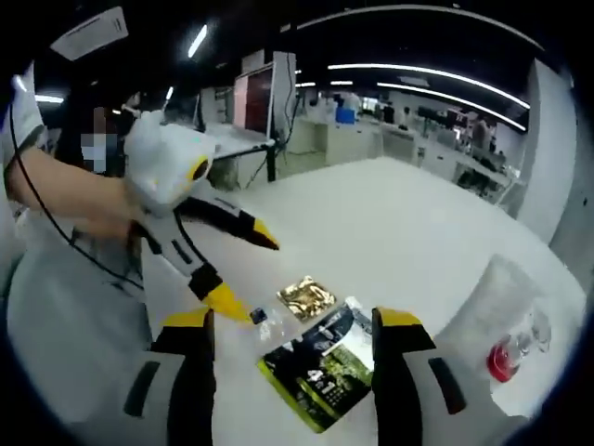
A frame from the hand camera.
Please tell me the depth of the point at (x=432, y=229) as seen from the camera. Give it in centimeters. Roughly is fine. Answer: 41
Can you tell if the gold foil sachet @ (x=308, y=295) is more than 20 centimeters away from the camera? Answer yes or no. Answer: yes
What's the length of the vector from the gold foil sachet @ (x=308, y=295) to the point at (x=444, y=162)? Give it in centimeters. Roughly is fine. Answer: 225
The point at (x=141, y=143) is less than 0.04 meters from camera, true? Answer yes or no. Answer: no
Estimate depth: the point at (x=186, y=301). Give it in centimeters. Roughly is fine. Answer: 25
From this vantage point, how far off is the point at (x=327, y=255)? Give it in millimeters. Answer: 345
